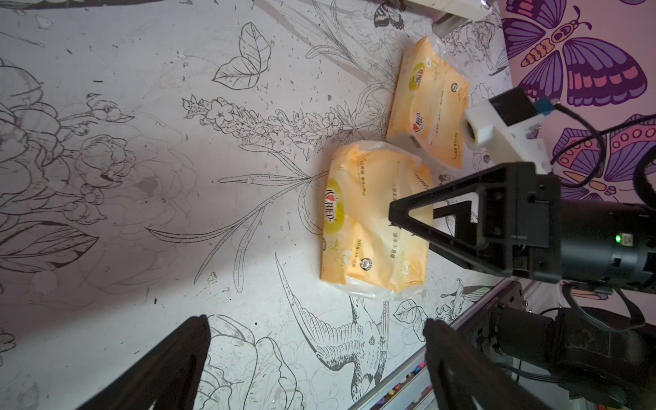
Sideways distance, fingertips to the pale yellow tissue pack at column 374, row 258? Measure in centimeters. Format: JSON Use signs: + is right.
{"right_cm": 5.0}
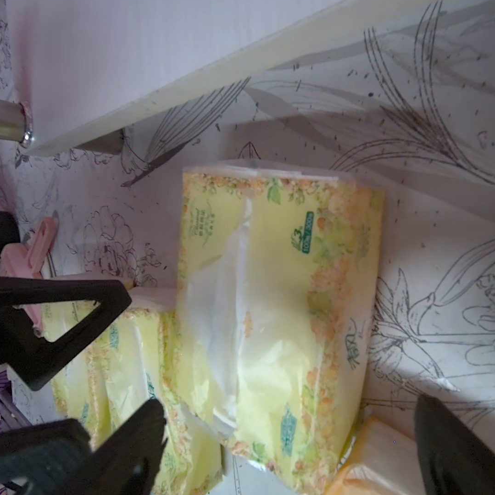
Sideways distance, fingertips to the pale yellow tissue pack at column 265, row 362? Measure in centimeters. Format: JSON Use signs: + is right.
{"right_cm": -1.1}
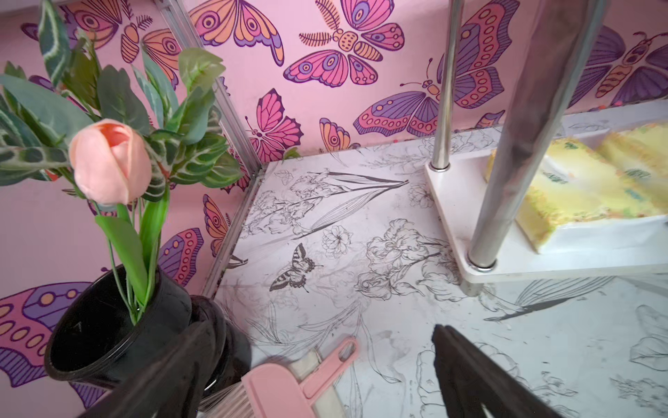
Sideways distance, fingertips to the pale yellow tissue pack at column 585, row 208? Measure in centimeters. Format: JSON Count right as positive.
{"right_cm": 24.2}
